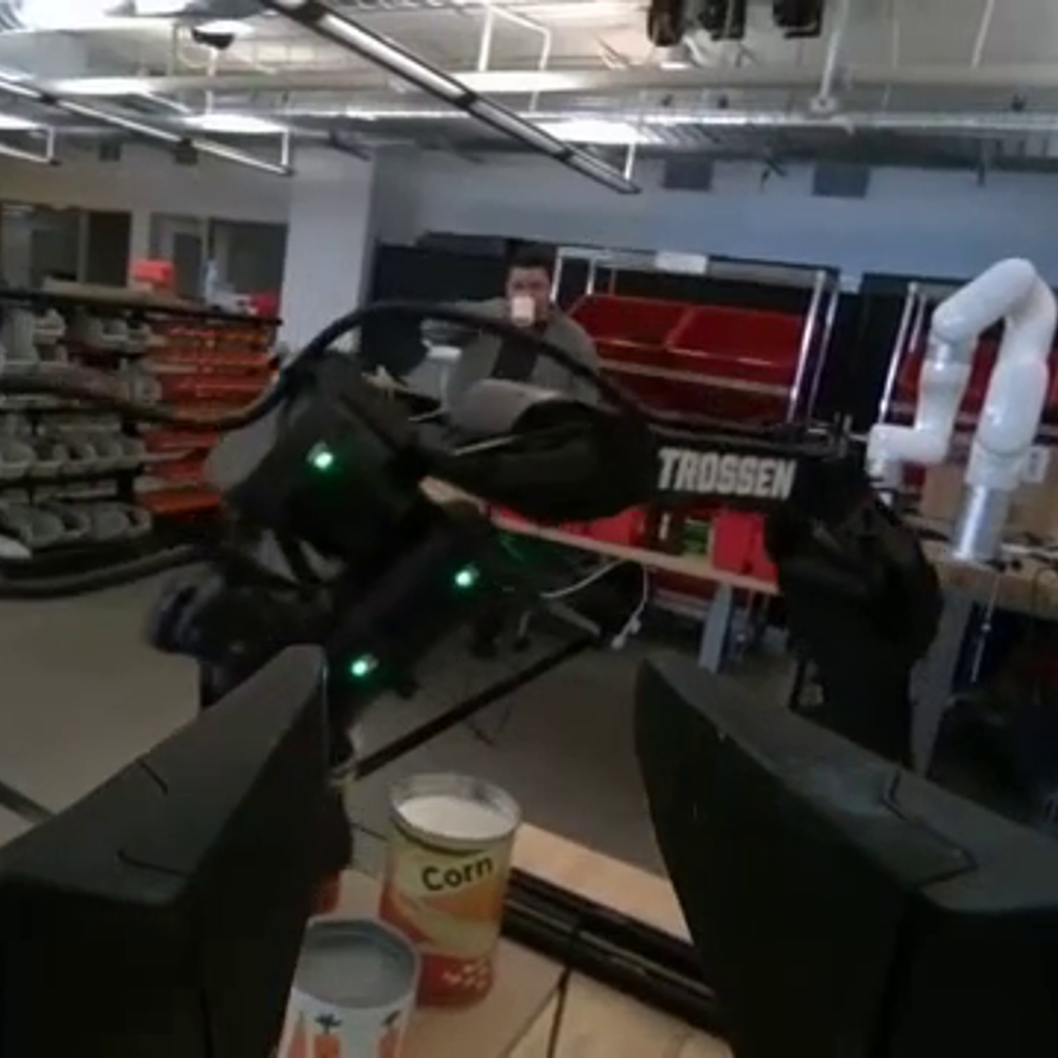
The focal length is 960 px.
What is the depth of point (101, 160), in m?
5.621
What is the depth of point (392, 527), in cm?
39.4
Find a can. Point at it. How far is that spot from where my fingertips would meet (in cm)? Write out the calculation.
Where the fingertips would meet: pixel (502, 703), depth: about 11.0 cm
Can: pixel (451, 809), depth: about 49.2 cm
Forward = object depth - fingertip depth = 49.2 - 11.0 = 38.2 cm
Right of the fingertips: about 0.9 cm
Down from the fingertips: about 12.2 cm
Straight-line distance = sqrt(forward^2 + right^2 + down^2) = sqrt(38.2^2 + 0.9^2 + 12.2^2) = 40.1 cm
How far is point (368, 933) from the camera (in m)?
0.457
